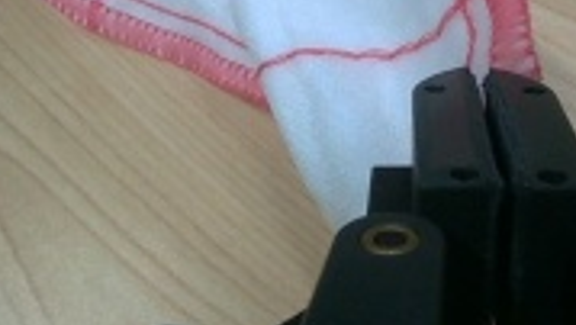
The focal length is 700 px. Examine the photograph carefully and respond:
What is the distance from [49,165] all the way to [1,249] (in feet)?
0.063

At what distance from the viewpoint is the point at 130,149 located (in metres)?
0.160

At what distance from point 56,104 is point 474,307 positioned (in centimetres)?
12.0

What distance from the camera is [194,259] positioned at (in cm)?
14.5

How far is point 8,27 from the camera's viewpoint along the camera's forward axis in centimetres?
18.2

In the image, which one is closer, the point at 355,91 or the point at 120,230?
the point at 355,91

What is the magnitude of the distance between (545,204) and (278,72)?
0.066m

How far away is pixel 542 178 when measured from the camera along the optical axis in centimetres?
7.6

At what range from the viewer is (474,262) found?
7.7cm

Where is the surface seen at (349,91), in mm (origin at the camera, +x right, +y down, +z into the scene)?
(10, -12, 114)

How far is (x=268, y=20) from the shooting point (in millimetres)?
134

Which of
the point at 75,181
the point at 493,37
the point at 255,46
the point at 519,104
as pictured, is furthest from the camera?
the point at 75,181

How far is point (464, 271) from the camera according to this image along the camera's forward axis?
7.7cm

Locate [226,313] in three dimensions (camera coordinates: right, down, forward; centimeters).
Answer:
(-1.1, 2.8, 13.9)

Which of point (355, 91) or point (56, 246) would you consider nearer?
point (355, 91)

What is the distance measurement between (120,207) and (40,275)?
1.9 centimetres

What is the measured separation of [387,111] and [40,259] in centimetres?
8.0

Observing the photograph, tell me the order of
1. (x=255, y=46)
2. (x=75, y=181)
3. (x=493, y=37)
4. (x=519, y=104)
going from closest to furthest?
(x=519, y=104), (x=493, y=37), (x=255, y=46), (x=75, y=181)

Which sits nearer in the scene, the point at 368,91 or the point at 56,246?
the point at 368,91

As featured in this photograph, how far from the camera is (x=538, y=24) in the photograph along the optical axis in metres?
0.155

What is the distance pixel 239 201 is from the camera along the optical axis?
0.149 metres

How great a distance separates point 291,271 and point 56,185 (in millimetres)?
55

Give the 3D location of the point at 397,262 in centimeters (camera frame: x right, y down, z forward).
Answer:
(1.1, 1.0, 6.8)
